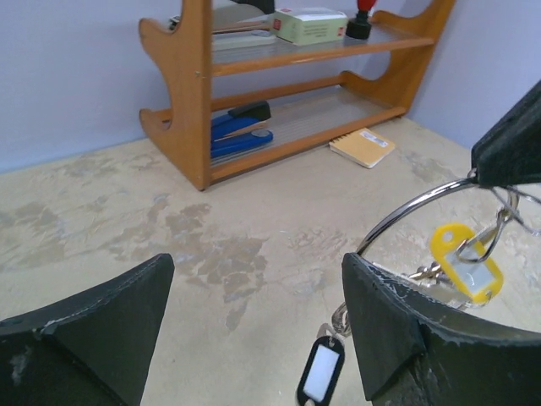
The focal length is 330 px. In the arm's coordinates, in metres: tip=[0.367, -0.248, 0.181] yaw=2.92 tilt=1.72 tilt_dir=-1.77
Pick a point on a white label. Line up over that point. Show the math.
White label: pixel (325, 359)
Going straight down, the gripper lands at: (242, 405)
Offset right in the image: about 0.049 m
Offset up in the image: about -0.001 m
Image right, in the arm's axes = (cos(yaw), sin(yaw)) = (cos(2.92), sin(2.92)) = (-0.976, 0.220)
Image up, in the arm's axes = (-sin(yaw), cos(yaw)) = (-0.220, -0.976)
Move = offset right * image right + offset up * image up = 0.049 * (-0.976, 0.220) + (-0.001) * (-0.220, -0.976) = (-0.048, 0.012) m
Target = tip + move = (0.367, -0.248) + (-0.048, 0.012) = (0.319, -0.236) m
Length of the move = sqrt((-0.048)^2 + 0.012^2) = 0.049 m
Already lined up (within 0.02 m)? 0.049 >= 0.02, so no
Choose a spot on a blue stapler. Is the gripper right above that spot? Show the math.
Blue stapler: pixel (228, 137)
Going straight down, the gripper lands at: (242, 405)
Offset right in the image: about -0.047 m
Offset up in the image: about 0.348 m
Image right, in the arm's axes = (cos(yaw), sin(yaw)) = (cos(2.92), sin(2.92)) = (-0.976, 0.220)
Image up, in the arm's axes = (-sin(yaw), cos(yaw)) = (-0.220, -0.976)
Move = offset right * image right + offset up * image up = -0.047 * (-0.976, 0.220) + 0.348 * (-0.220, -0.976) = (-0.031, -0.350) m
Target = tip + move = (0.367, -0.248) + (-0.031, -0.350) = (0.336, -0.598) m
Length of the move = sqrt((-0.031)^2 + (-0.350)^2) = 0.351 m
Lined up (within 0.02 m)? 0.351 >= 0.02, so no
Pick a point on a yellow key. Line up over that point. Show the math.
Yellow key: pixel (479, 281)
Going straight down, the gripper lands at: (242, 405)
Offset right in the image: about 0.110 m
Offset up in the image: about 0.000 m
Image right, in the arm's axes = (cos(yaw), sin(yaw)) = (cos(2.92), sin(2.92)) = (-0.976, 0.220)
Image up, in the arm's axes = (-sin(yaw), cos(yaw)) = (-0.220, -0.976)
Move = offset right * image right + offset up * image up = 0.110 * (-0.976, 0.220) + 0.000 * (-0.220, -0.976) = (-0.107, 0.024) m
Target = tip + move = (0.367, -0.248) + (-0.107, 0.024) = (0.260, -0.224) m
Length of the move = sqrt((-0.107)^2 + 0.024^2) = 0.110 m
Already lined up (within 0.02 m)? 0.110 >= 0.02, so no
